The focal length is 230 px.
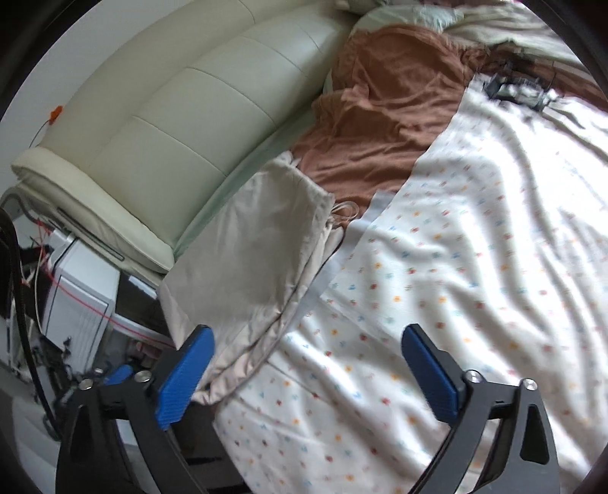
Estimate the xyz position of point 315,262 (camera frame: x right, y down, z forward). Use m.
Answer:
(0.012, 0.000, 0.294)

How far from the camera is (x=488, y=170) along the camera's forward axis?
226 millimetres

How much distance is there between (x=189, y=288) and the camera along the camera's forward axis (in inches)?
14.95

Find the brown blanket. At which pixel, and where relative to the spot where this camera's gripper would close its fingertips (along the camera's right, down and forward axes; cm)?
[380, 114], offset (15.8, -35.1, 28.2)

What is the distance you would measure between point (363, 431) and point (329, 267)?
19.1 centimetres

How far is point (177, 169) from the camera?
55.4 centimetres

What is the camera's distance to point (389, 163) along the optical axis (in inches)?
13.02

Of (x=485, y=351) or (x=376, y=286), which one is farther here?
(x=376, y=286)

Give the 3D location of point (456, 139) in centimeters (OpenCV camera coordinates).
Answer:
(24.0, -19.6, 28.0)

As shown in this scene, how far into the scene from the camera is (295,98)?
2.268ft

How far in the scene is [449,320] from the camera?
0.175 metres

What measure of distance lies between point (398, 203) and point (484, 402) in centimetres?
27.5

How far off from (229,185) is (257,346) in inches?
21.78

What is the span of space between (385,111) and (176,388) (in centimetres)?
55.4

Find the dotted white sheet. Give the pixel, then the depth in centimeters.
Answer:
(456, 266), 19.7 centimeters

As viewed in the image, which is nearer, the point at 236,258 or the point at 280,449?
the point at 280,449

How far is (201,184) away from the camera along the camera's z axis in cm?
62.1

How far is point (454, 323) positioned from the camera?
17.1cm

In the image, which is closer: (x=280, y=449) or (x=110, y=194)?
(x=280, y=449)
